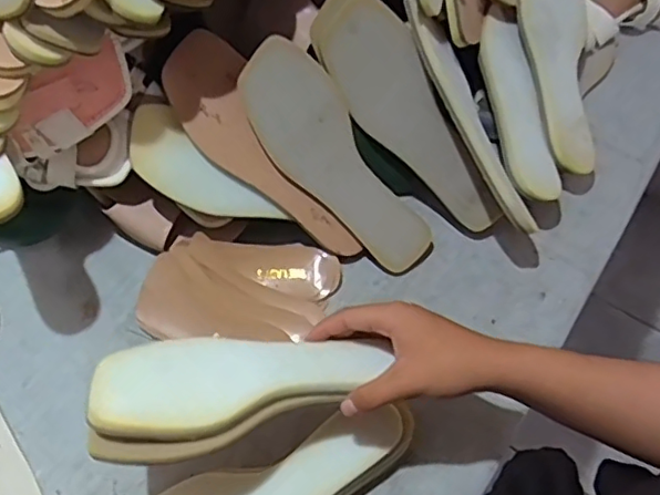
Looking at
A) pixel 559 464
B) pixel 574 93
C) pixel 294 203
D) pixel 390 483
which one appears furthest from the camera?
pixel 574 93

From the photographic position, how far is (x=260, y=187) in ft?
1.888

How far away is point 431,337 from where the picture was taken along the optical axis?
440 mm

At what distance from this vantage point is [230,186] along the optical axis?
0.571 m

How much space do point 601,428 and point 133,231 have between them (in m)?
0.429

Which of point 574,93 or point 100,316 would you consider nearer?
point 100,316

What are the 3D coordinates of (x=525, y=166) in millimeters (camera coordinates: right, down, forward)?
(189, -78, 638)

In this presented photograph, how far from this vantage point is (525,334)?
0.601 meters

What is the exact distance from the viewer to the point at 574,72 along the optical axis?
0.675m

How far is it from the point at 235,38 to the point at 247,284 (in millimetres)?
236

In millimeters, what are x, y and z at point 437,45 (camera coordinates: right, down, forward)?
(96, -180, 586)

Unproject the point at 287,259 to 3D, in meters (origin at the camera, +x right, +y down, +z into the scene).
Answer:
(-0.041, 0.012, 0.606)

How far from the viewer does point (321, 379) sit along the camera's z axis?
1.484 ft

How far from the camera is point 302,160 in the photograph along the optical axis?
0.578 metres

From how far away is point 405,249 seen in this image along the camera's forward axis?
0.610 metres

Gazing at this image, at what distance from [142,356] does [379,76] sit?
33.1cm

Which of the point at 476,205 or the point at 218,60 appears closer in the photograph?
the point at 218,60

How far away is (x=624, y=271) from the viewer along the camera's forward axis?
144.8 cm

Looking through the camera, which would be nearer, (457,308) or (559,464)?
(559,464)

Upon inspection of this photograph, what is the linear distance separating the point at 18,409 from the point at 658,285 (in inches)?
52.75

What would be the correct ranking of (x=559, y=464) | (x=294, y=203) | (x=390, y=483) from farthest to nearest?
(x=294, y=203)
(x=390, y=483)
(x=559, y=464)

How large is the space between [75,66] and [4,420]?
1.016 ft

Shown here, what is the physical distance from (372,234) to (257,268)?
11.3cm
